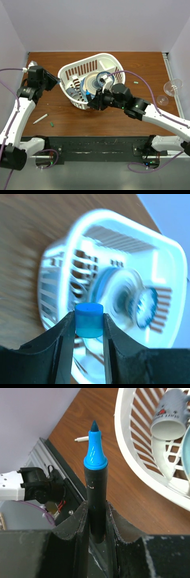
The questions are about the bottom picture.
Estimate how far the spot at pixel [144, 557] lies from the brown wooden table at [127, 494] in the physical scene. (Unit: inches) No need to be exact. Format: JSON
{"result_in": 14}
How far is it from the white plastic ribbed basket at [127, 447] over to the grey mug at [169, 414]? (Unit: inches) No need to be exact. Format: JSON
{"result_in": 5}
Which is farther out, the brown wooden table at [127, 494] or the white plastic ribbed basket at [127, 447]? Format: JSON
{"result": "brown wooden table"}
How far back from the lens is the spot at pixel [102, 462]? (Unit: inches) No need to be exact. Format: JSON
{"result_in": 4}
